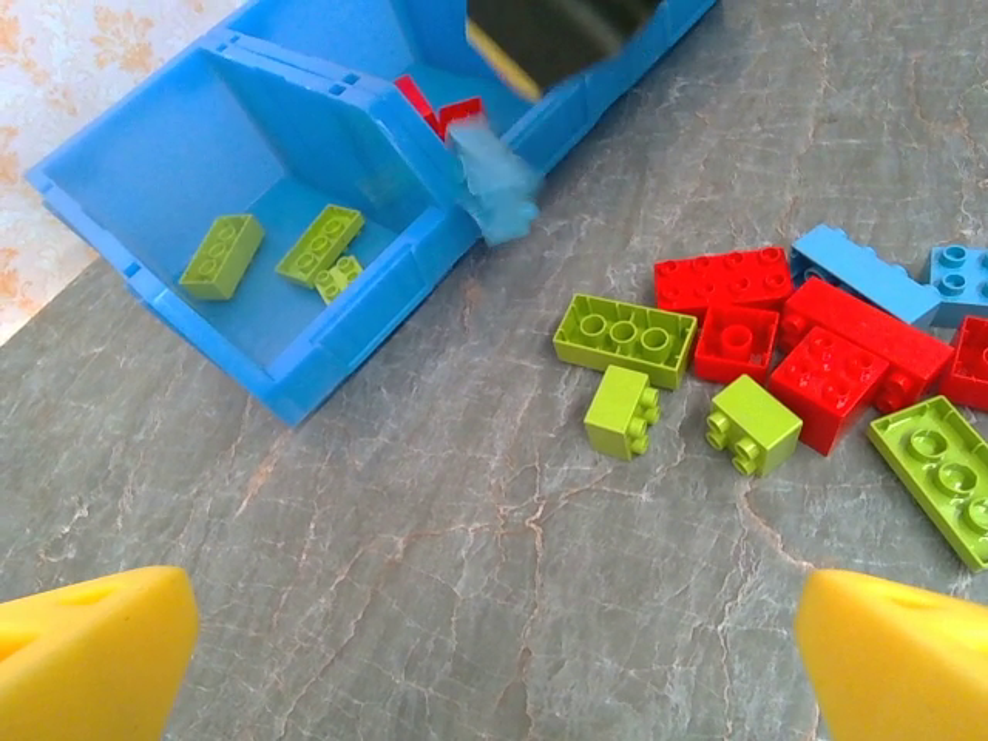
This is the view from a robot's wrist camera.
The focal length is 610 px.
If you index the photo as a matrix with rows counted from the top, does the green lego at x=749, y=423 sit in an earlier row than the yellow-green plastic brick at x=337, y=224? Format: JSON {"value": "no"}
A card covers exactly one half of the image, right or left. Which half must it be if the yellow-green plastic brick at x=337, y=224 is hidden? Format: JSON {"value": "left"}
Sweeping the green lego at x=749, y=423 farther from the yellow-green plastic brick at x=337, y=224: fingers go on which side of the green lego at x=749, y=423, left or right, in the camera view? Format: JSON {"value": "left"}
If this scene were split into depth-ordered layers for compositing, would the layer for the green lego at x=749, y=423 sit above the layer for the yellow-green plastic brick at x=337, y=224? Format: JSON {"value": "yes"}
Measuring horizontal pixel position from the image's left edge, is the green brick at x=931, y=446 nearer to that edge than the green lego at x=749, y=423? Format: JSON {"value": "no"}
